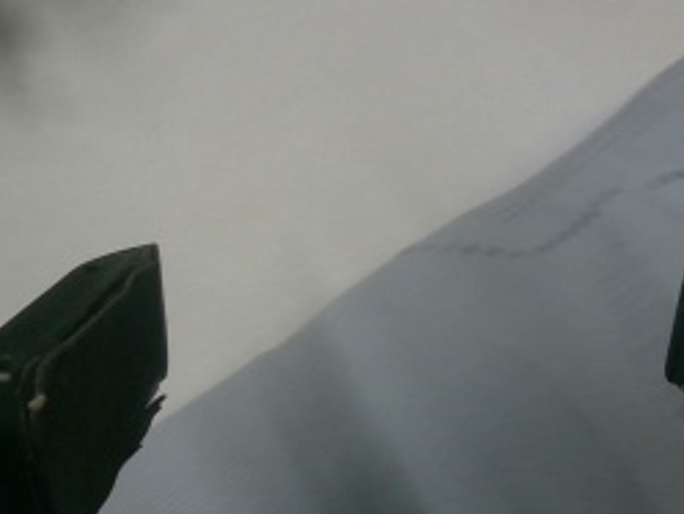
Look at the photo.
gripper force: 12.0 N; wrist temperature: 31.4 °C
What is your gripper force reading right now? 12.0 N
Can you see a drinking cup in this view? No, there isn't one.
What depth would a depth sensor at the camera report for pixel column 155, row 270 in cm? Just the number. 9
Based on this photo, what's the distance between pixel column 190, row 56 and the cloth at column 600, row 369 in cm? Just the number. 23
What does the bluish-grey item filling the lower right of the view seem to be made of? Woven fabric
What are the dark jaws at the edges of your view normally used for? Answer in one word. Gripping
